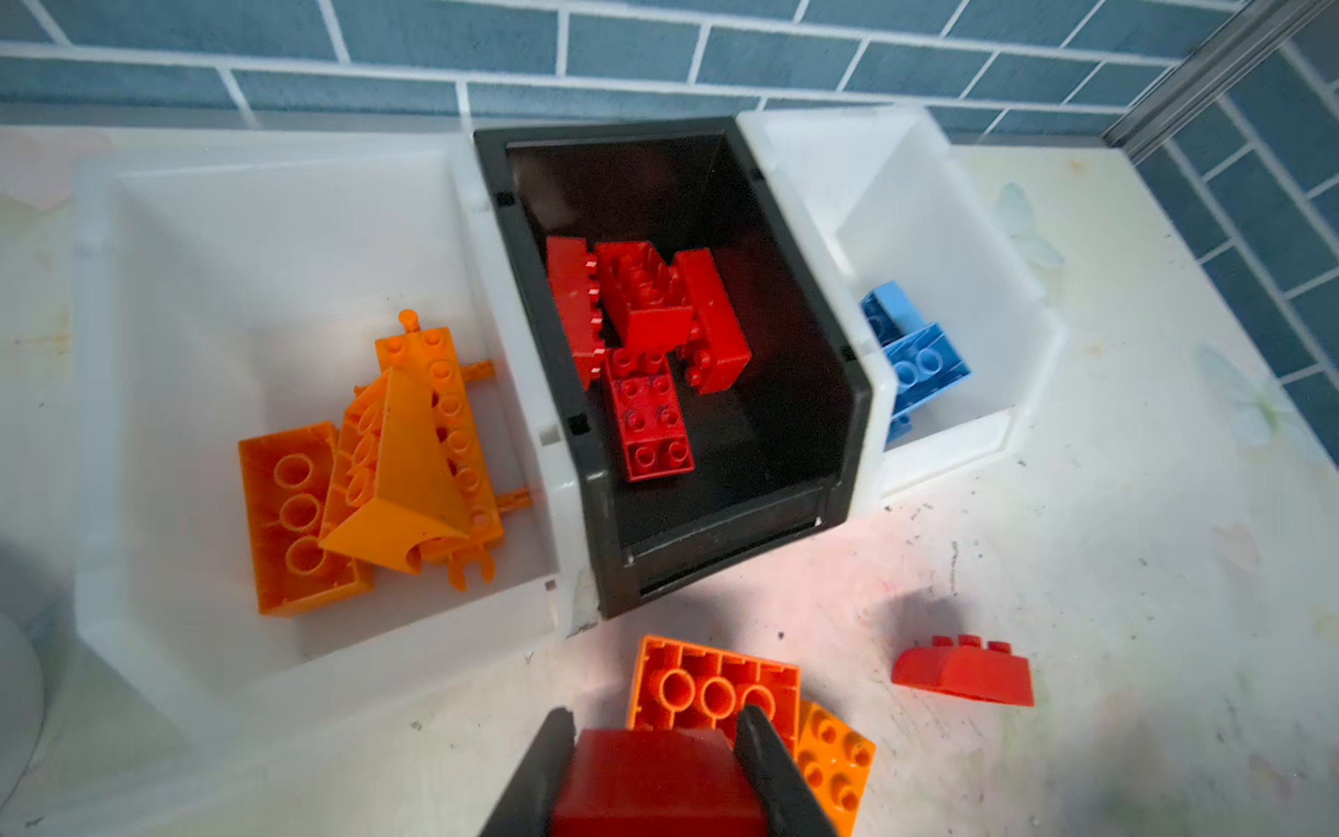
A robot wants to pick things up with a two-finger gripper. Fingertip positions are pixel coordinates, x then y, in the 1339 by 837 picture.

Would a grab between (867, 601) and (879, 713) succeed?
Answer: No

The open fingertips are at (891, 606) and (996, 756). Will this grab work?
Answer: Yes

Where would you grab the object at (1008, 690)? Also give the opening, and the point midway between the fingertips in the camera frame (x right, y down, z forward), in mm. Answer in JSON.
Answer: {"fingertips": [[939, 612], [945, 722]], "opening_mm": 47, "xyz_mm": [141, 99, 229]}

